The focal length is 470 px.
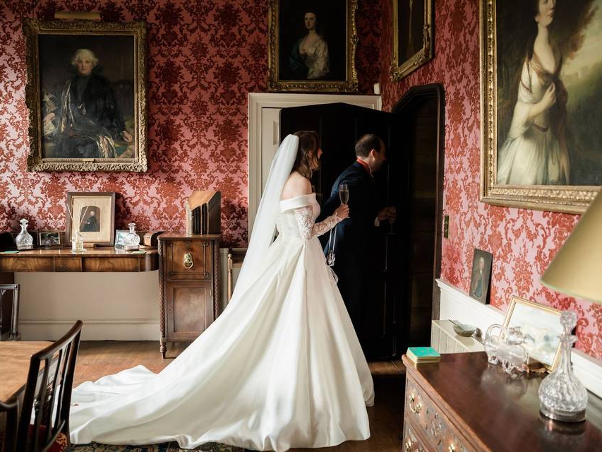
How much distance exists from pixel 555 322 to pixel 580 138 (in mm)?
784

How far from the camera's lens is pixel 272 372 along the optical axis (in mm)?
3080

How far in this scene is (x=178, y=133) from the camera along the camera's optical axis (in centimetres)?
517

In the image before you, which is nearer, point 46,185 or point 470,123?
point 470,123

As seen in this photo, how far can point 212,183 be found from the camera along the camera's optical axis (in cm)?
522

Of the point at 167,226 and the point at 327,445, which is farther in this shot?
the point at 167,226

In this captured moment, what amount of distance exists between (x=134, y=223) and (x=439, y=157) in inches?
131

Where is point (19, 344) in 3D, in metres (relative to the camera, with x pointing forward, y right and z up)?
(2.49, -1.50, -0.63)

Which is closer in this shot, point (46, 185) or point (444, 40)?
point (444, 40)

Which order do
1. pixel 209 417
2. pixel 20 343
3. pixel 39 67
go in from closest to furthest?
pixel 20 343
pixel 209 417
pixel 39 67

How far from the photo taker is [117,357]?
187 inches

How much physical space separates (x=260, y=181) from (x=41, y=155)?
237 cm

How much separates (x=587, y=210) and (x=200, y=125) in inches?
179

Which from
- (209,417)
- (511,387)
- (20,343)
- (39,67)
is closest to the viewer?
(511,387)

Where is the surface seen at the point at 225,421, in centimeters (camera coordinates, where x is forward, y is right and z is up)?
(302, -49, -126)

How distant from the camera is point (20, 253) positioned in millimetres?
4586

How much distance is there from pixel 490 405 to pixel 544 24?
1.70m

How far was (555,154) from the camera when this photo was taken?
83.6 inches

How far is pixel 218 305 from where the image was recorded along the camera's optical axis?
4.80 meters

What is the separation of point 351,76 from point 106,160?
2810mm

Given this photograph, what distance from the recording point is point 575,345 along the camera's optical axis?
2023 millimetres

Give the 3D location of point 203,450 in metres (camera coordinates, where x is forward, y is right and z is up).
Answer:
(2.94, -0.61, -1.40)

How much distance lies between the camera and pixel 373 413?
139 inches
